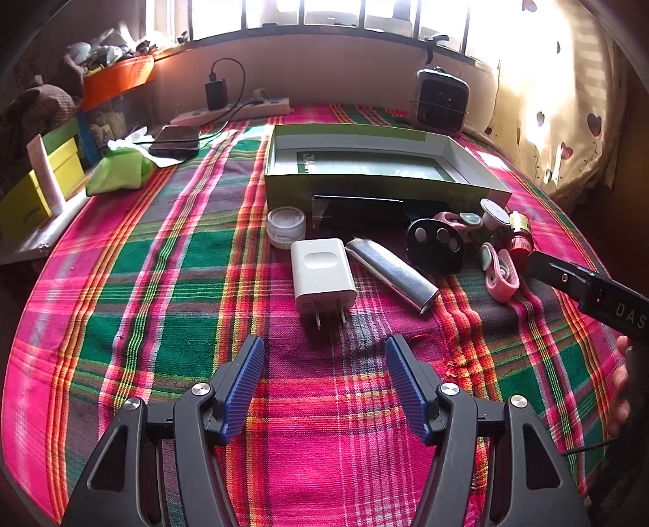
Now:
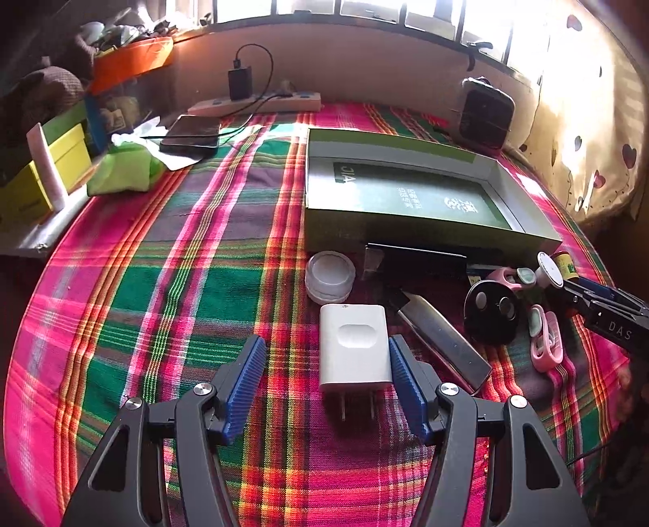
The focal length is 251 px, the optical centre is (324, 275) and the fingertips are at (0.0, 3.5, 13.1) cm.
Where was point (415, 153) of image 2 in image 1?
[370, 138]
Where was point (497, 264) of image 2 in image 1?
[440, 211]
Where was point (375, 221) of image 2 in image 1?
[321, 181]
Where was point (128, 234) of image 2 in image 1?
[124, 220]
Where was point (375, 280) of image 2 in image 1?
[324, 227]
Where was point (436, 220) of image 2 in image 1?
[377, 176]
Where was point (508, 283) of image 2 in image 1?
[448, 222]
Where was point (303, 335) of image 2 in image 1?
[265, 270]
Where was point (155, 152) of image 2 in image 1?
[146, 154]
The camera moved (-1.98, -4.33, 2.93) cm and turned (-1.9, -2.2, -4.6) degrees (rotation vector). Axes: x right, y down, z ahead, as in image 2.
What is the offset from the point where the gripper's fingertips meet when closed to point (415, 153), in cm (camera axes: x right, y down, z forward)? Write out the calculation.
In image 1: (370, 138)
Lens distortion: too large to triangulate
Estimated depth ≈ 24.6 cm
Right of the camera ≈ 10.3 cm
Down from the camera ≈ -13.8 cm
Offset = (right, down, depth) - fingertips = (10.3, -13.8, 24.6) - (0.0, 3.5, 13.1) = (10.3, -17.3, 11.5) cm
If I closed now, would that point be between the fingertips? no
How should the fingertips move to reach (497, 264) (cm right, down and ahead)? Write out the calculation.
In image 1: (440, 211)
Lens distortion: too large to triangulate
Estimated depth ≈ 15.7 cm
Right of the camera ≈ 13.2 cm
Down from the camera ≈ -0.8 cm
Offset = (right, down, depth) - fingertips = (13.2, -0.8, 15.7) - (0.0, 3.5, 13.1) = (13.2, -4.3, 2.6) cm
If I closed now, would that point be between the fingertips? no
